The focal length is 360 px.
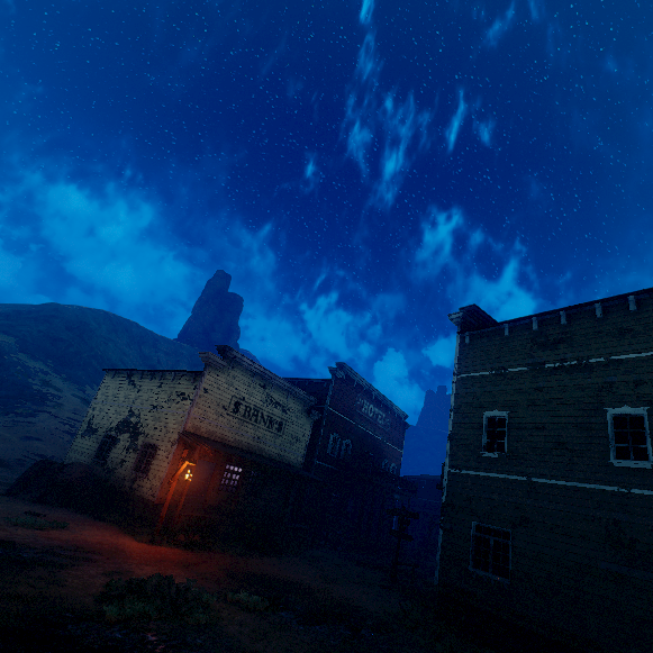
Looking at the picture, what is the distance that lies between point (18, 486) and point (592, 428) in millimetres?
22456

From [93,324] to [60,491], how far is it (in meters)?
53.3

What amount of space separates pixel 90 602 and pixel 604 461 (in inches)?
531

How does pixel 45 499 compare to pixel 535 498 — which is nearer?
pixel 535 498

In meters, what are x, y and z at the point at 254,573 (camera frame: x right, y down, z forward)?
(-2.51, 8.68, 12.27)

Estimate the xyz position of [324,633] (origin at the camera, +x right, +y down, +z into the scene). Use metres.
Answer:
(-0.05, 7.54, 8.57)

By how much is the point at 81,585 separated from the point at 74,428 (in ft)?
99.8

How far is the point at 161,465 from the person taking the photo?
16469mm

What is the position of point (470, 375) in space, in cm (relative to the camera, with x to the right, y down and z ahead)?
(617, 217, 1542)

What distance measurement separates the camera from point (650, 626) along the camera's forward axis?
8.46 meters

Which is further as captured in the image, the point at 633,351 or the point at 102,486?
the point at 102,486

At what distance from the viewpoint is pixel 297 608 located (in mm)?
9832

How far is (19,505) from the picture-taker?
13.6 m

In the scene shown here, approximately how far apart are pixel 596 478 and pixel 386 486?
1902 centimetres

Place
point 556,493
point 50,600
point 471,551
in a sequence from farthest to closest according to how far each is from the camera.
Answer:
point 471,551
point 556,493
point 50,600

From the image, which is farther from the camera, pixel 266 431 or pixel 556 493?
pixel 266 431

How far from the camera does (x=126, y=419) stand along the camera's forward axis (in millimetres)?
19752

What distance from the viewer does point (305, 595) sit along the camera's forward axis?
37.0 ft

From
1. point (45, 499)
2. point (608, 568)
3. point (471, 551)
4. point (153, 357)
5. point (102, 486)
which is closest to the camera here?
point (608, 568)

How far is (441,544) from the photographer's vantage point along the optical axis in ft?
43.2

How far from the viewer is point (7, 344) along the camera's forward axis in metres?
42.0

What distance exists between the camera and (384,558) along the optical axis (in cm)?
2426

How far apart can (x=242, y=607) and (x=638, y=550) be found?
33.9 ft
